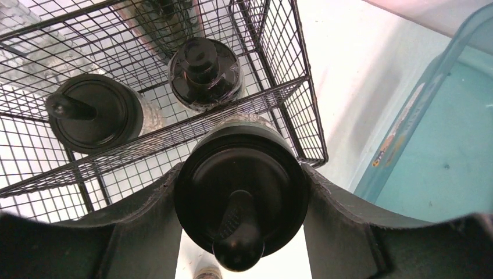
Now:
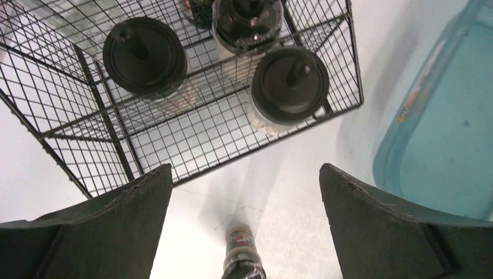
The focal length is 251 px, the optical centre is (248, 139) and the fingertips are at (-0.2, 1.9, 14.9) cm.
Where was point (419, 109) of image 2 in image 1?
[395, 155]
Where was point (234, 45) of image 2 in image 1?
[190, 107]
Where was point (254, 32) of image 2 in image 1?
[210, 96]
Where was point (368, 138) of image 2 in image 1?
[344, 180]
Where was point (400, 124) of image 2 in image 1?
[375, 169]
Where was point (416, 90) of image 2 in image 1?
[392, 135]
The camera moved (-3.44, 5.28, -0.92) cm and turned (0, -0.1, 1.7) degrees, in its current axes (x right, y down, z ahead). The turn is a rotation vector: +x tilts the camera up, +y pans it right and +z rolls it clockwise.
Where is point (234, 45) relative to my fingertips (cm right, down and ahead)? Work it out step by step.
Match in image 1: (190, 107)
Lens distortion: small
Without the rotation = (190, 107) rotated by (0, 0.1, -1.7) degrees = (190, 109)
Parallax in y = 109 - 45 = 64 px
Pixels from centre = 109 - 139 = -30 px
Depth = (focal length * move down - pixels from centre * move ahead) / parallax = (251 * 5.28 - (-30) * (-0.92)) / 64 = (1325.28 - 27.6) / 64 = 1297.68 / 64 = 20.3 cm
Right of the camera = (x - centre x) * depth / focal length = (234 - 248) * 20.3 / 251 = -1.1 cm
Down from the camera = (y - centre y) * depth / focal length = (45 - 139) * 20.3 / 251 = -7.6 cm
Offset = (right, down, depth) - fingertips = (-1.1, -7.6, 20.3) - (-0.2, 1.9, 14.9) = (-0.9, -9.5, 5.4) cm
Would the fingertips close on that exact spot? no
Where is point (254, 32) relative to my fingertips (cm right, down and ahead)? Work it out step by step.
Match in image 1: (210, 96)
Lens distortion: small
Without the rotation = (210, 96) rotated by (0, 0.1, -1.7) degrees = (209, 97)
Parallax in y = 97 - 32 = 65 px
Pixels from centre = 97 - 139 = -42 px
Depth = (focal length * move down - pixels from centre * move ahead) / parallax = (251 * 5.28 - (-42) * (-0.92)) / 65 = (1325.28 - 38.64) / 65 = 1286.64 / 65 = 19.8 cm
Right of the camera = (x - centre x) * depth / focal length = (254 - 248) * 19.8 / 251 = 0.5 cm
Down from the camera = (y - centre y) * depth / focal length = (32 - 139) * 19.8 / 251 = -8.4 cm
Offset = (right, down, depth) - fingertips = (0.5, -8.4, 19.8) - (-0.2, 1.9, 14.9) = (0.7, -10.3, 4.9) cm
Would the fingertips close on that exact spot? no
